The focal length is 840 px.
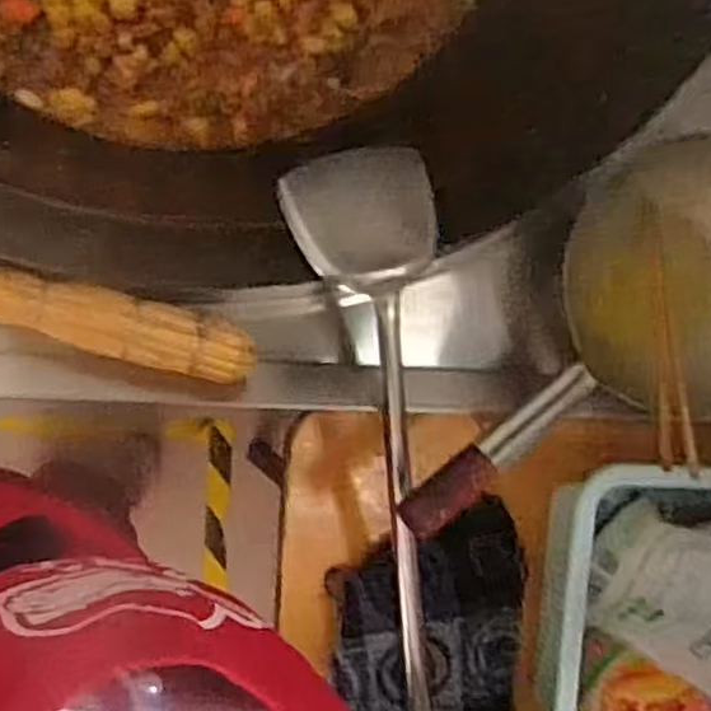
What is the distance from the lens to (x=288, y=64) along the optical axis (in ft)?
2.880

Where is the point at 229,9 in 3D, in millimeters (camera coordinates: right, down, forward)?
(-132, -349, 864)

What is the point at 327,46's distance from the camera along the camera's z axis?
0.896 metres

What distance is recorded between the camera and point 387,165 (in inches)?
26.42

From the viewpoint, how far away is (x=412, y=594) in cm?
76.4

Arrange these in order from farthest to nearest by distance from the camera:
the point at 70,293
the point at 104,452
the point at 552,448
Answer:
1. the point at 104,452
2. the point at 552,448
3. the point at 70,293

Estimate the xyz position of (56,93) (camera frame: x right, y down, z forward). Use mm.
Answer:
(-294, -256, 797)

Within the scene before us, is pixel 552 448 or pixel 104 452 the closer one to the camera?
pixel 552 448

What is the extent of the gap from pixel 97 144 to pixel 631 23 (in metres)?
0.520

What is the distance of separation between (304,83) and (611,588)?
0.576 m

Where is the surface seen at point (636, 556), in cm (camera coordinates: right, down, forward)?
(25.2, 18.9, 83.1)

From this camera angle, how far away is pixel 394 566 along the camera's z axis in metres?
0.762

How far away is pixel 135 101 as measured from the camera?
82.7 centimetres

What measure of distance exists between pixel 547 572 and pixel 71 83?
2.172 feet

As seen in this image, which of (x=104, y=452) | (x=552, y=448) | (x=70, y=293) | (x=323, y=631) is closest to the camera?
(x=70, y=293)

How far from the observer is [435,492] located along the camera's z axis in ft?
2.239

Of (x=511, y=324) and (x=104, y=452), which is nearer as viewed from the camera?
(x=511, y=324)

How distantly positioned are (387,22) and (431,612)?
23.64 inches

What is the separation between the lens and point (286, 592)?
772mm

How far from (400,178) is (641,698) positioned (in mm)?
480

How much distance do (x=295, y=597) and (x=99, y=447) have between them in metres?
0.737

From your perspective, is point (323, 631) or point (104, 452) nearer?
point (323, 631)

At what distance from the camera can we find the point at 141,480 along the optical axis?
4.763 feet
